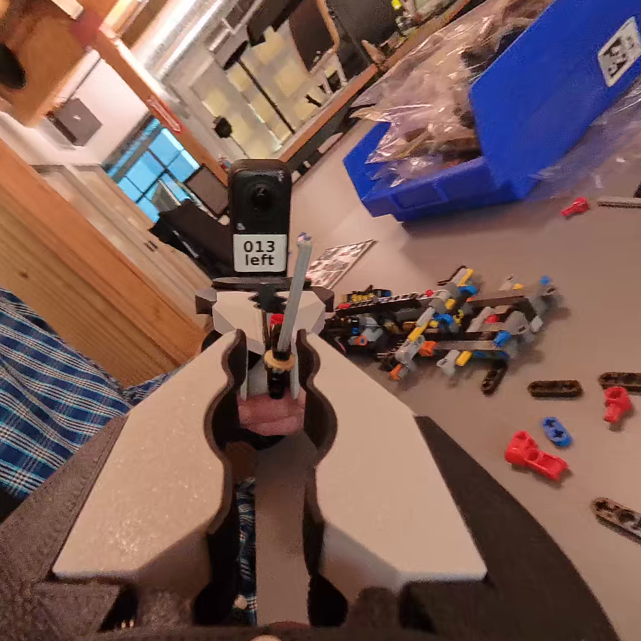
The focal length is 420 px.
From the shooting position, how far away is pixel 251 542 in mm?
276

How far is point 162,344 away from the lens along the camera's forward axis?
68.4cm

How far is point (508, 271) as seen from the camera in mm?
325

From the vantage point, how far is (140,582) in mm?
55

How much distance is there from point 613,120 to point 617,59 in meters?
0.071

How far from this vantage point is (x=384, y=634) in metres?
0.049

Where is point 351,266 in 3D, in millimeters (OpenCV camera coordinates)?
(34, -63, 558)

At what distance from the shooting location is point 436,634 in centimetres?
5.4

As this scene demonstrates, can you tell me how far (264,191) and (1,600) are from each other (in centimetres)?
28.3

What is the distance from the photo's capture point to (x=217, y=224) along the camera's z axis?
4.604 ft

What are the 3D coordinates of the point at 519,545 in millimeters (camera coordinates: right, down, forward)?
(31, 37, 67)

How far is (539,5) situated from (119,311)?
0.610 m

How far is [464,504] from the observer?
0.074 metres

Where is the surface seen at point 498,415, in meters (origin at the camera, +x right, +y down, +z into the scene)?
(0.092, 0.053, 0.229)

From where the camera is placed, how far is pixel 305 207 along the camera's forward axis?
1169 mm
